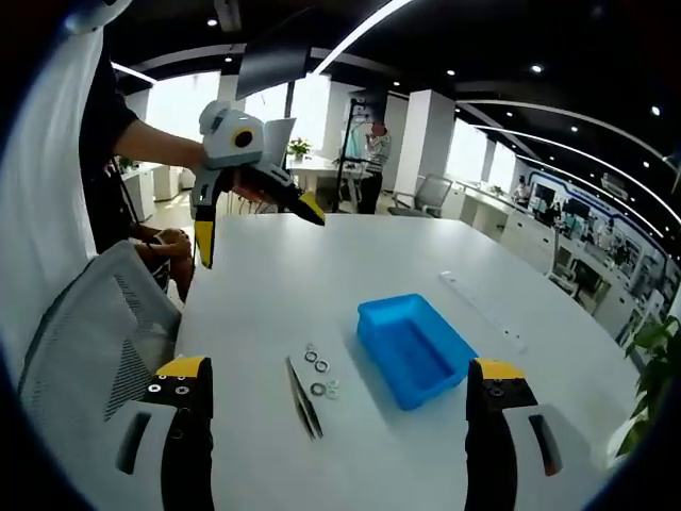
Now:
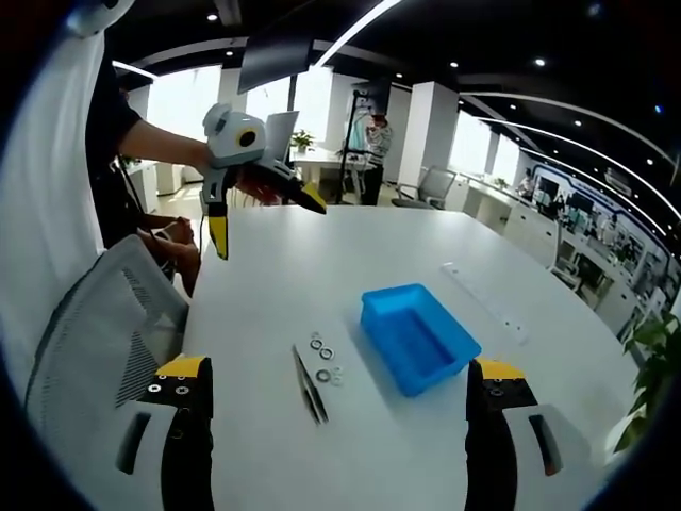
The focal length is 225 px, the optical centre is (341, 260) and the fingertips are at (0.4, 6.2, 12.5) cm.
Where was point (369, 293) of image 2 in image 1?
[366, 303]
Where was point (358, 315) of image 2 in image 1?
[354, 326]
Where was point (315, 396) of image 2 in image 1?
[309, 410]
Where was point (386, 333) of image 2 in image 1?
[383, 345]
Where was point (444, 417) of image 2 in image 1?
[442, 430]
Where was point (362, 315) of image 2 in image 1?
[358, 326]
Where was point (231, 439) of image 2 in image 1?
[227, 448]
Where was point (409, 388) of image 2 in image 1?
[406, 401]
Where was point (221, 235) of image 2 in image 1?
[207, 241]
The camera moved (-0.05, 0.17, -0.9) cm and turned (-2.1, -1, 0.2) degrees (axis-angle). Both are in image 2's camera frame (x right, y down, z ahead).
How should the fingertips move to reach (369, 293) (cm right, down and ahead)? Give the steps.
In image 1: (366, 303)
Lens distortion: small
Corrected for the turn = (366, 303) rotated by (2.1, 1, -0.2) degrees = (370, 294)
Parallax in x = 370 - 369 = 1 px, too small to triangulate
Estimated depth ≈ 34.1 cm
Right of the camera = (x - centre x) * depth / focal length = (369 - 341) * 34.1 / 225 = 4.2 cm
Down from the camera = (y - centre y) * depth / focal length = (293 - 260) * 34.1 / 225 = 5.0 cm
From the fingertips = (right, down, depth) - fingertips = (4.2, 5.0, 34.1) - (0.4, 6.2, 12.5) = (3.8, -1.2, 21.6) cm
Between the fingers? no
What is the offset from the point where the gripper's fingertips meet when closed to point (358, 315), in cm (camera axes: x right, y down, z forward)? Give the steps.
In image 1: (354, 326)
Lens distortion: small
Corrected for the turn = (354, 326) rotated by (2.1, 1, -0.2) degrees = (358, 317)
Parallax in y = 317 - 315 = 2 px, too small to triangulate
Estimated depth ≈ 36.9 cm
Right of the camera ≈ 2.7 cm
Down from the camera ≈ 9.2 cm
From the fingertips = (right, down, depth) - fingertips = (2.7, 9.2, 36.9) - (0.4, 6.2, 12.5) = (2.3, 3.0, 24.4) cm
Between the fingers? no
